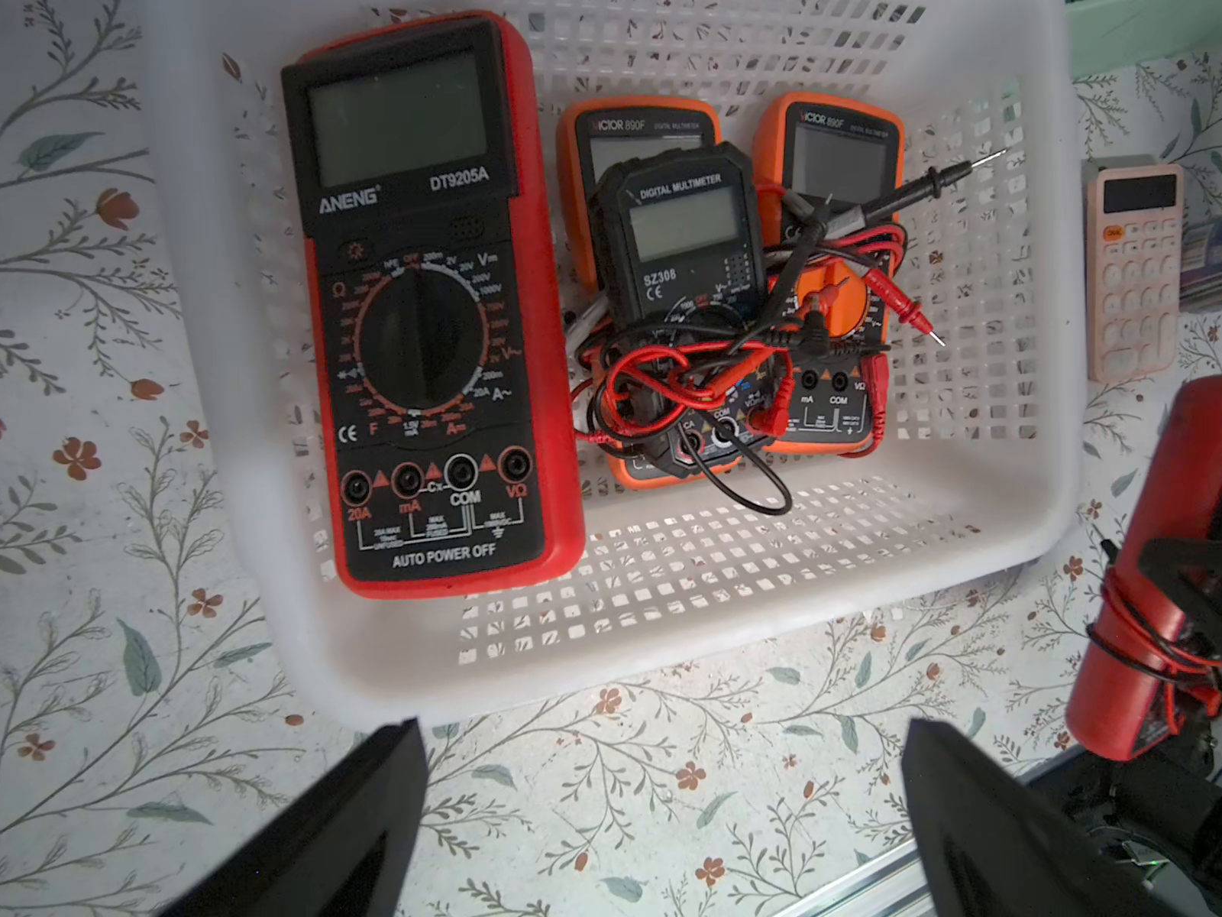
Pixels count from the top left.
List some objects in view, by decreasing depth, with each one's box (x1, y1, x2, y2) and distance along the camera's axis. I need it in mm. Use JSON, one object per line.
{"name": "pink calculator", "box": [1086, 164, 1183, 384], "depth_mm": 374}
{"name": "white plastic basket", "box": [144, 0, 1085, 727], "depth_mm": 299}
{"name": "orange digital multimeter", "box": [753, 92, 905, 454], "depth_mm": 271}
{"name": "multimeter test probe", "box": [766, 149, 1007, 458], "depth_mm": 257}
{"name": "orange digital multimeter", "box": [557, 96, 722, 293], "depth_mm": 233}
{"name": "black digital multimeter", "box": [589, 143, 777, 488], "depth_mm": 199}

